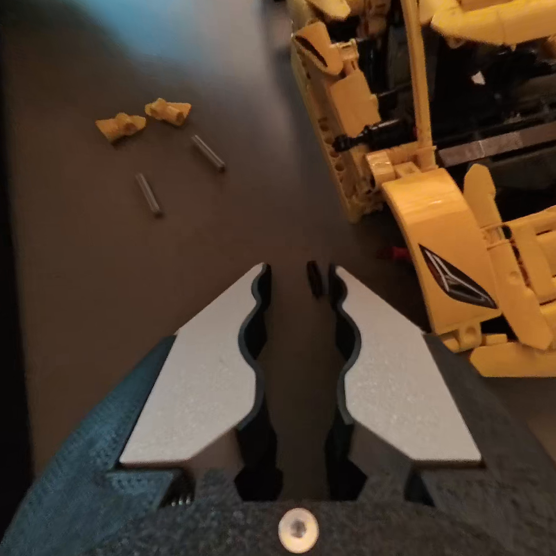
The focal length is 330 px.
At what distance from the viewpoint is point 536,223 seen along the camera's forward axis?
11.2cm

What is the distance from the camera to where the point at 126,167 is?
0.585ft

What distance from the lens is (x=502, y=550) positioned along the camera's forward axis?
0.136 feet

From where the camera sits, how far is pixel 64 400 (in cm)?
14.1

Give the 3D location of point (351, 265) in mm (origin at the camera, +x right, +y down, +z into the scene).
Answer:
(36, -5, 155)

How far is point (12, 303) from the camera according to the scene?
0.15m

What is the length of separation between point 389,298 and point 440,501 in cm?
10.4

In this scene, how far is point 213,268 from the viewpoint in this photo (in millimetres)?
158

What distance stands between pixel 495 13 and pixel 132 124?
160 mm

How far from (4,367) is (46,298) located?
32 millimetres

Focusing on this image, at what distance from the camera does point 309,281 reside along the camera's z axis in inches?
6.00

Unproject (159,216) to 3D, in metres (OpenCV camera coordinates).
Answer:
(-0.056, -0.028, 0.168)

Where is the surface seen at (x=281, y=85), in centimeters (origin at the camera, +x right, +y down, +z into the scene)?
(0.3, -10.4, 19.2)

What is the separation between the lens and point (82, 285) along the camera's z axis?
0.16 meters

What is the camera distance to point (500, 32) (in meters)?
0.11

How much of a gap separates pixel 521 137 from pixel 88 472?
0.17 m

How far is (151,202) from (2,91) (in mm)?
111

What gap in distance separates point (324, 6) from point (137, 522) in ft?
0.59
